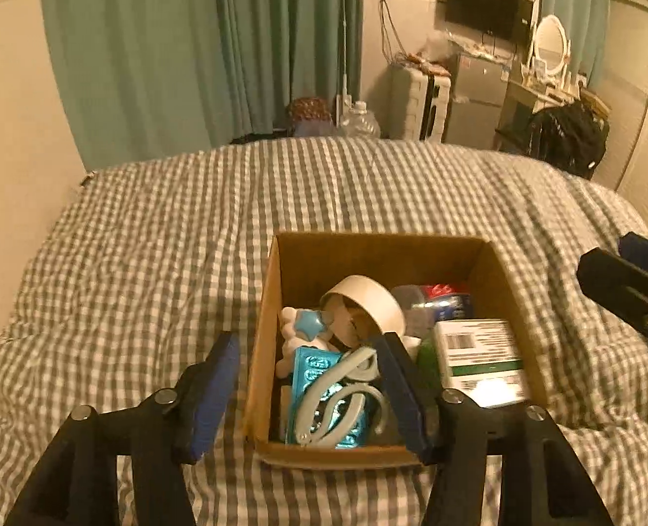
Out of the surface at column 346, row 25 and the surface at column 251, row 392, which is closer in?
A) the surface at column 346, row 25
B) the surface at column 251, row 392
B
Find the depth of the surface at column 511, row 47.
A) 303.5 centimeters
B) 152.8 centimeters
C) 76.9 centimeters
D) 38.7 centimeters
B
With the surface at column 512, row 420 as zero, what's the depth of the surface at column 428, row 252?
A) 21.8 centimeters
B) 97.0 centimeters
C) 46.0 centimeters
A
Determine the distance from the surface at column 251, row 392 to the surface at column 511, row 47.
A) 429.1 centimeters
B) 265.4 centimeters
B
